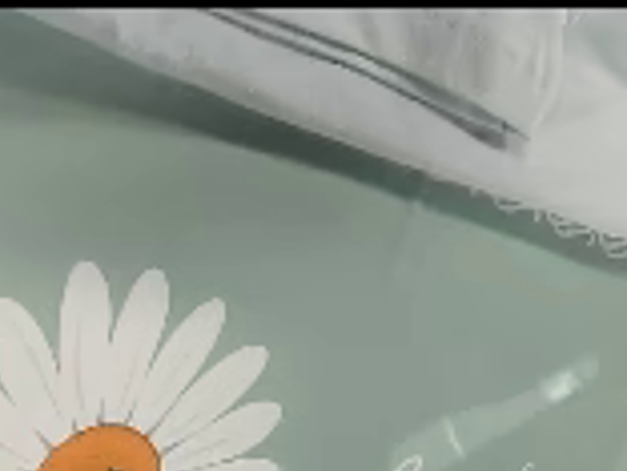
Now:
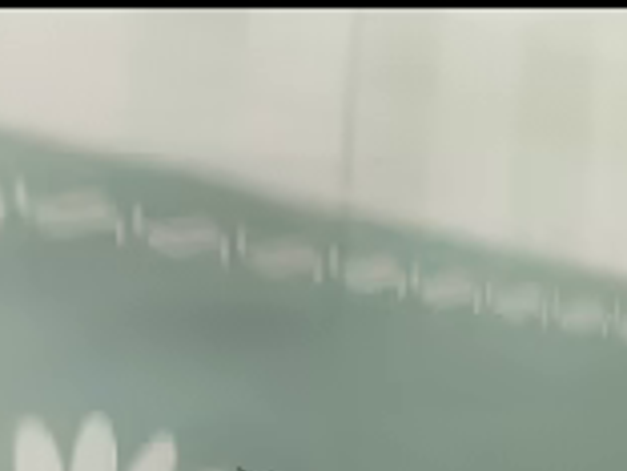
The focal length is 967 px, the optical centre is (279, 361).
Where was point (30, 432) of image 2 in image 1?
[85, 270]
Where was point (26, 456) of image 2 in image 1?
[76, 295]
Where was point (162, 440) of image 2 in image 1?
[213, 300]
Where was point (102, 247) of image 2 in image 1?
[199, 77]
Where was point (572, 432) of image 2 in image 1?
[580, 353]
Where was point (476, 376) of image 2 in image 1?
[514, 283]
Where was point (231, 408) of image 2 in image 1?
[285, 277]
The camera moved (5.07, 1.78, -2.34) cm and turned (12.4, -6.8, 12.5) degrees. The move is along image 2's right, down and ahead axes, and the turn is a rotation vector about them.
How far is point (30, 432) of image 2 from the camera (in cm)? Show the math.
Same point in image 1: (85, 270)
Lens distortion: small
Without the rotation = (85, 270) rotated by (-12.4, 6.8, -12.5) degrees = (209, 510)
Parallax in x = 209 - 30 = 179 px
Pixels from centre = 209 - 279 = -70 px
Depth = (focal length × move right - pixels from centre × move ahead) / parallax = (967 × 5.07 - (-70) × (-2.34)) / 179 = (4902.69 - 163.8) / 179 = 4738.89 / 179 = 26.5 cm
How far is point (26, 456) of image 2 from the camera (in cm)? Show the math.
Same point in image 1: (76, 295)
Lens distortion: small
Without the rotation = (76, 295) rotated by (-12.4, 6.8, -12.5) degrees = (205, 536)
Parallax in x = 205 - 26 = 179 px
Pixels from centre = 205 - 279 = -74 px
Depth = (focal length × move right - pixels from centre × move ahead) / parallax = (967 × 5.07 - (-74) × (-2.34)) / 179 = (4902.69 - 173.16) / 179 = 4729.53 / 179 = 26.4 cm
